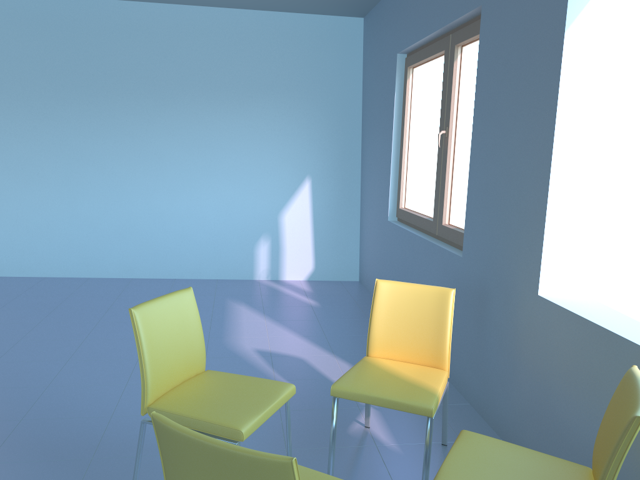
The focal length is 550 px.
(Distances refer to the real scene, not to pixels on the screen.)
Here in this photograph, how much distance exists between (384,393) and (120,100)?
4026mm

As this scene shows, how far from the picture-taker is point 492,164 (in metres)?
2.60

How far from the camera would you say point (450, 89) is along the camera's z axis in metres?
3.25

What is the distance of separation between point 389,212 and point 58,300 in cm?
270

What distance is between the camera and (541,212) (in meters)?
2.17

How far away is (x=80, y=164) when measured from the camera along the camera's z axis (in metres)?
4.96

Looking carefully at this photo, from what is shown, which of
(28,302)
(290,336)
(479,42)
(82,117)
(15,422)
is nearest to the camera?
(15,422)

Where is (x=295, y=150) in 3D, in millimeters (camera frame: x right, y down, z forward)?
(-227, -848, 5239)

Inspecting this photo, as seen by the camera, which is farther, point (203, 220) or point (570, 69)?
point (203, 220)

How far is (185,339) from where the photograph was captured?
2087 mm

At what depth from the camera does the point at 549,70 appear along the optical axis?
2.13 meters

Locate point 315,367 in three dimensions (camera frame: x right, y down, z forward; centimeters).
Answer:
(-2, 74, 322)

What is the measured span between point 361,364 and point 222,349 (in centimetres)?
140

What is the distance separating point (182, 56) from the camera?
5.06m

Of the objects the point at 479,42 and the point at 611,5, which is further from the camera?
the point at 479,42

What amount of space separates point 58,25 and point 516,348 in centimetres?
468

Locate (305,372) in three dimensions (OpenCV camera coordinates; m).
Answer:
(-0.08, 0.75, 3.14)

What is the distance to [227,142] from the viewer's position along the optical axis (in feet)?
16.9

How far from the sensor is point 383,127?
14.9ft

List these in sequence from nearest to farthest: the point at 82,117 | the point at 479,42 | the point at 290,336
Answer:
the point at 479,42
the point at 290,336
the point at 82,117

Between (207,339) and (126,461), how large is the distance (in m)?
1.43

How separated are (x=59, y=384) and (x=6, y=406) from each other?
0.29m

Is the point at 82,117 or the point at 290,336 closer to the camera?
the point at 290,336
